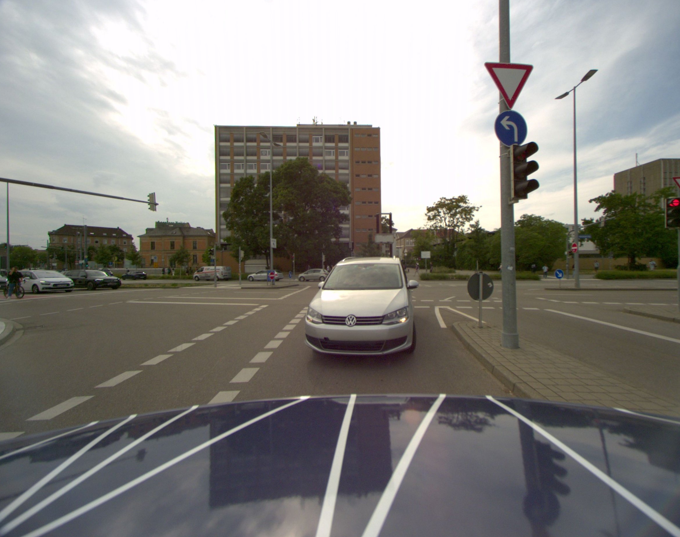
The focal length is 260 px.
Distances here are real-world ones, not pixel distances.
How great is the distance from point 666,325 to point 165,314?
15.0 metres

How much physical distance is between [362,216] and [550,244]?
4512 centimetres

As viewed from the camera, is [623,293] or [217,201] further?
[217,201]

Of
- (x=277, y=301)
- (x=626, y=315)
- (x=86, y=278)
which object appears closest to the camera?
(x=626, y=315)

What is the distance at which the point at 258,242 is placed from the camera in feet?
139

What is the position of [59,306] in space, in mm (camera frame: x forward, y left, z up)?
(12822, 12760, -1727)

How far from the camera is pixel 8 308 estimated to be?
1277 centimetres

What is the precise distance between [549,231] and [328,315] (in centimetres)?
3789

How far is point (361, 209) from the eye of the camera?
227 feet

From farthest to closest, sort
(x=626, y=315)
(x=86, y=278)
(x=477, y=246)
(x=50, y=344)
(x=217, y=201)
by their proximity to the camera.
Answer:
1. (x=217, y=201)
2. (x=477, y=246)
3. (x=86, y=278)
4. (x=626, y=315)
5. (x=50, y=344)

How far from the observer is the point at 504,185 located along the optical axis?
3940mm

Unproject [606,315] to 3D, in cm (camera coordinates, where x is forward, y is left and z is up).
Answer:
(763, -814, -145)

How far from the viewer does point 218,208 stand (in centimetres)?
6954

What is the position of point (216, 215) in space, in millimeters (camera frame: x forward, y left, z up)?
(69488, 31561, 13577)

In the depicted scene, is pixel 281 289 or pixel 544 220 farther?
pixel 544 220

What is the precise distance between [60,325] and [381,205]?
6617 centimetres

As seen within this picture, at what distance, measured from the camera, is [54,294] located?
19347 mm

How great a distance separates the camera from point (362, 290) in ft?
20.0

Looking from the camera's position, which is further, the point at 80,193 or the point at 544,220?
the point at 544,220

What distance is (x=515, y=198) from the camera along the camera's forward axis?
3.63 m

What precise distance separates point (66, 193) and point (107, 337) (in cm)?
1066

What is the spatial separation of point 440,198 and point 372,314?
59494mm

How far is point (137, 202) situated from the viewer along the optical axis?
52.8 ft
